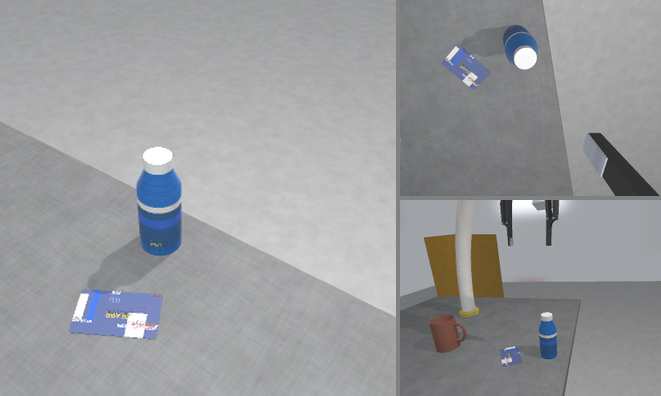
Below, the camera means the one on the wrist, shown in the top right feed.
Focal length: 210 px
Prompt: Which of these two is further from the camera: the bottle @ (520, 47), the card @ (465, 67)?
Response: card

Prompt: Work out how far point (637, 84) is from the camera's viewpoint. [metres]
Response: 1.507

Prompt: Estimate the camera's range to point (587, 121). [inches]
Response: 62.7

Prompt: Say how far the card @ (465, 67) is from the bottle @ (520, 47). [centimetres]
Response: 15.9

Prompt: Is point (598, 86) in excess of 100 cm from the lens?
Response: Yes.

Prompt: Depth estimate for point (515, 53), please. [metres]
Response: 0.283

